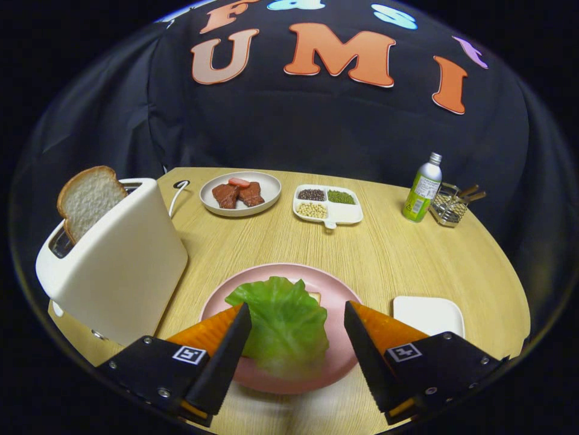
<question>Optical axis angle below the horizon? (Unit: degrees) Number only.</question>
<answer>38</answer>
